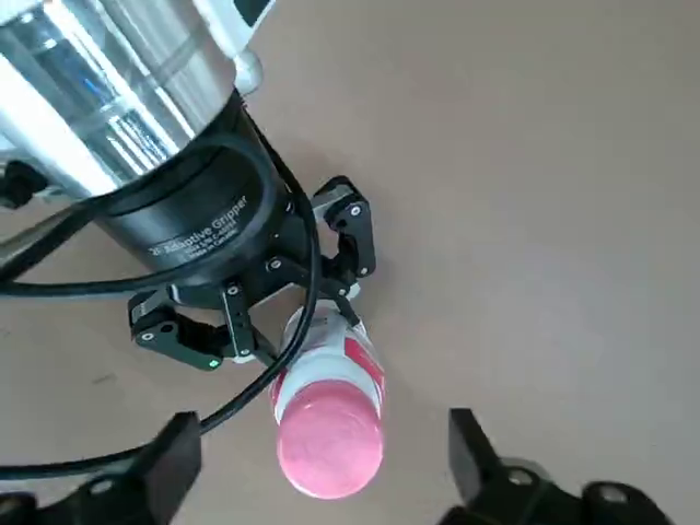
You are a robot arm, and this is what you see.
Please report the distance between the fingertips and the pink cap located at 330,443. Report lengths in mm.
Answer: Approximately 11mm.
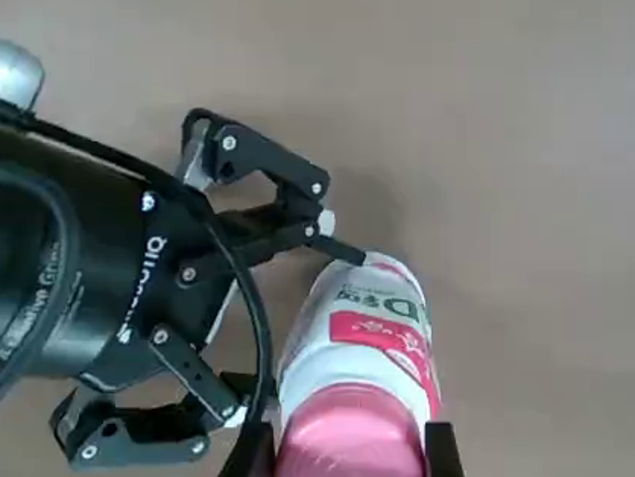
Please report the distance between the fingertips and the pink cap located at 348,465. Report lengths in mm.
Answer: Approximately 7mm.
